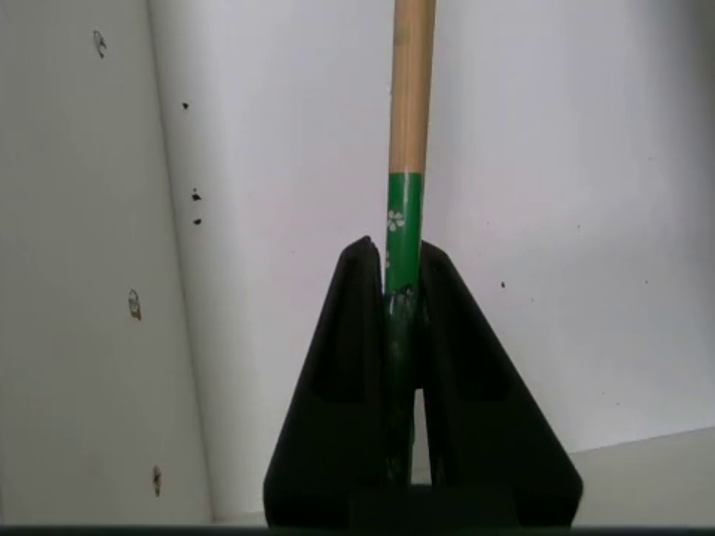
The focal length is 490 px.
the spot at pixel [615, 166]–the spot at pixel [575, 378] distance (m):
0.111
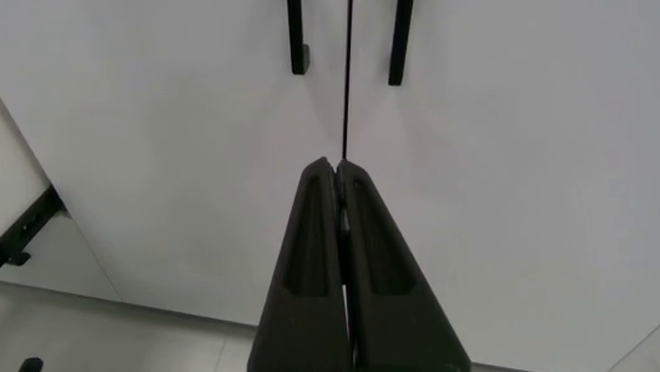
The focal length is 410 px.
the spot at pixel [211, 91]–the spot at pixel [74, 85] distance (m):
0.155
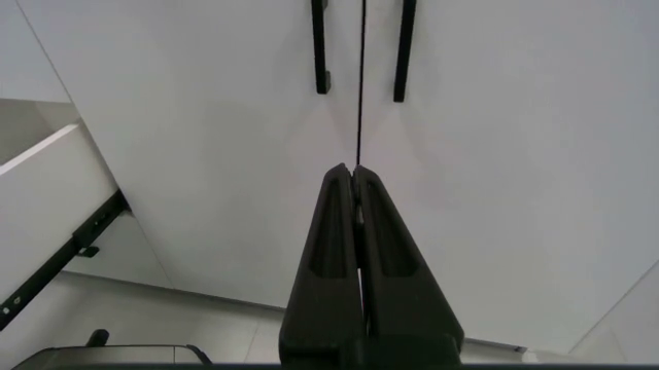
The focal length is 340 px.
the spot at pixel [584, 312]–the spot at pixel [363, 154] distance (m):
0.446
